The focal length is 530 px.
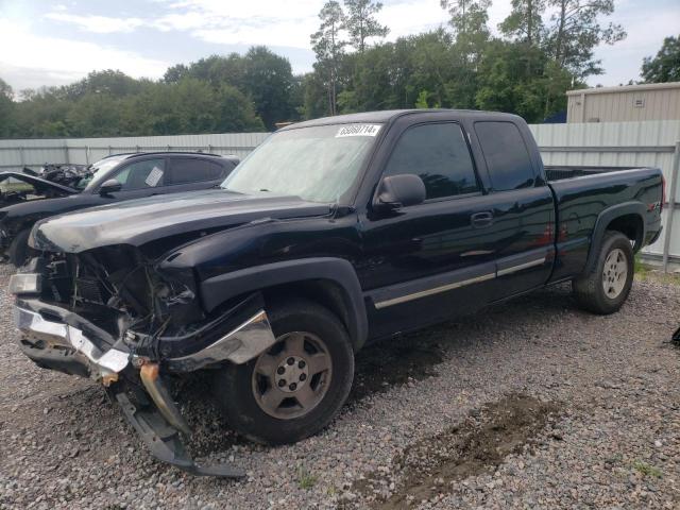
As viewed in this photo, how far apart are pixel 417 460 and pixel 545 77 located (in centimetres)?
3860

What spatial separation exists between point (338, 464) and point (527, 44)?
40996 mm

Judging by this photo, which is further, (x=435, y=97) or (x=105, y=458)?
(x=435, y=97)

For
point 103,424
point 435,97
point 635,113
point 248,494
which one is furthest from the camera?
point 435,97

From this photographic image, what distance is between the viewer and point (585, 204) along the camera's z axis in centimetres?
488

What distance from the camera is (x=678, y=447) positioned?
119 inches

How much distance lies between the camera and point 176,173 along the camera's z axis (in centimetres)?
845

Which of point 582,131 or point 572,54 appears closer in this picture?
point 582,131

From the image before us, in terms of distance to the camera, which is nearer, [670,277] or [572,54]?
[670,277]

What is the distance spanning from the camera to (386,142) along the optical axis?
360 centimetres

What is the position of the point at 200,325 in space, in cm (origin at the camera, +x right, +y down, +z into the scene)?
(-70, 36, 269)

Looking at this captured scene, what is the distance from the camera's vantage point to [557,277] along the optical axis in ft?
15.9

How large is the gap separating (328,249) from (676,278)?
600 cm

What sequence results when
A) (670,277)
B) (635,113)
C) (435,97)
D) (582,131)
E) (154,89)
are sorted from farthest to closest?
1. (154,89)
2. (435,97)
3. (635,113)
4. (582,131)
5. (670,277)

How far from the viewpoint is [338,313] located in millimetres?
3305

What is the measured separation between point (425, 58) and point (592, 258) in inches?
1733

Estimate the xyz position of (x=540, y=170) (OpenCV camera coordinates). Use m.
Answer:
(1.74, -0.73, 4.62)

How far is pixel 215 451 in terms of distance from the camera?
3092 millimetres

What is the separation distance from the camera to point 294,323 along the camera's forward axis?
3002 mm

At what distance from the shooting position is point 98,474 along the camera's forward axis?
2912mm

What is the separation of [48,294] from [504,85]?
38425 mm

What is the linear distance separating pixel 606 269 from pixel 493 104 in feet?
117

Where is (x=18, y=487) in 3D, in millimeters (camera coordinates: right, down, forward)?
(-1691, 1221, 2807)
